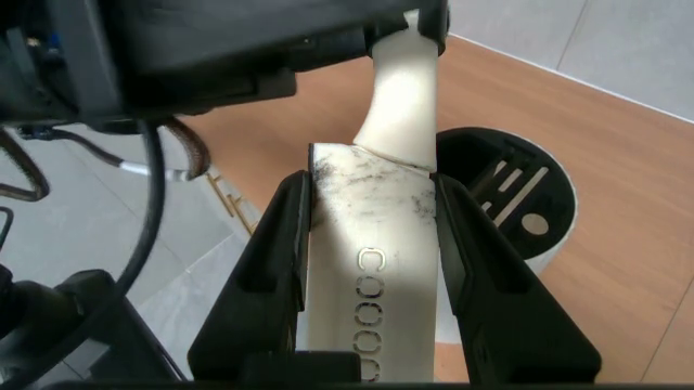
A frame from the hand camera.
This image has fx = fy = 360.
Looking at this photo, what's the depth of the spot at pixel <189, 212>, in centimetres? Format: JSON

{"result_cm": 128}

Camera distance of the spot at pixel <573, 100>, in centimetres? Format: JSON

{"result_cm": 66}

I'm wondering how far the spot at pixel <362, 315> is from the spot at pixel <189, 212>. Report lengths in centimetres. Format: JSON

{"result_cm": 130}

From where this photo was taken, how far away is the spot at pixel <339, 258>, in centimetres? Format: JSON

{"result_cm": 12}

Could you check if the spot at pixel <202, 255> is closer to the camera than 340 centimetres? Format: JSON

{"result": true}

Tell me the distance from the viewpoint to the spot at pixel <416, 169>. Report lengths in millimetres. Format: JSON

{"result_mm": 123}

